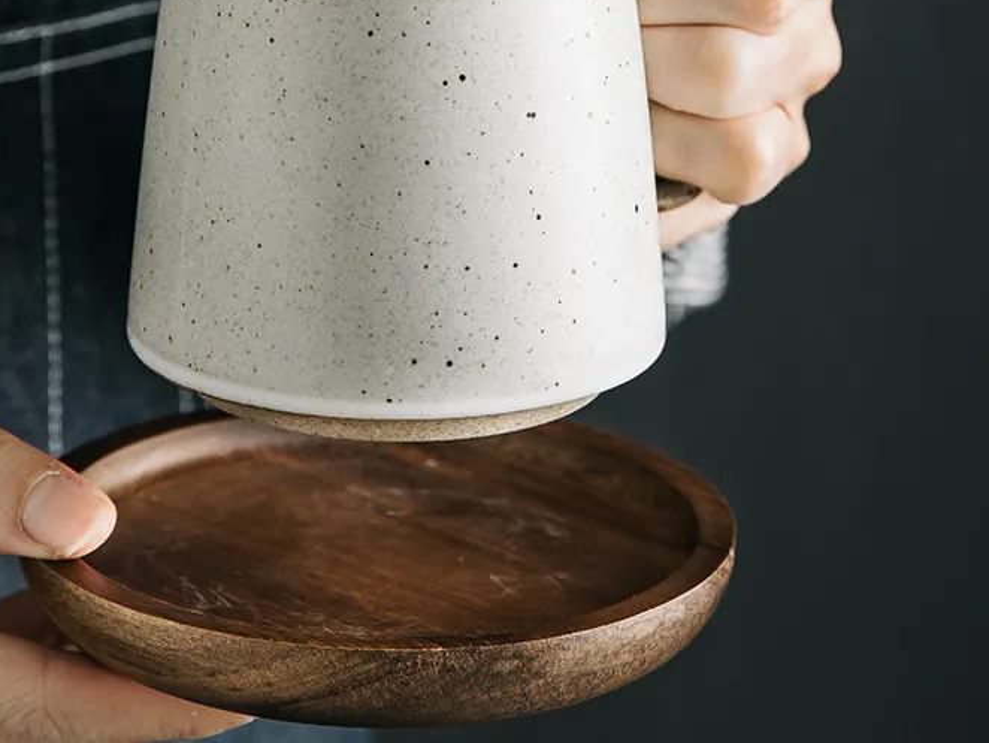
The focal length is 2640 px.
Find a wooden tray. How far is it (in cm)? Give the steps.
Location: (390, 571)
Endpoints: (26, 571), (731, 565)
Span in pixels = sqrt((731 - 26)^2 + (571 - 565)^2) = 705 px
Physical span ≈ 14.0 cm
Depth = focal length * physical span / span in pixels = 2640 * 14.0 / 705 = 52.4 cm
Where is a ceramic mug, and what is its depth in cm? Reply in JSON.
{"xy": [398, 145], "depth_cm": 46.3}
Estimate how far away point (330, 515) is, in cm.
55.0
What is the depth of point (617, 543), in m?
0.54
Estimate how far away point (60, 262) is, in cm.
64.3
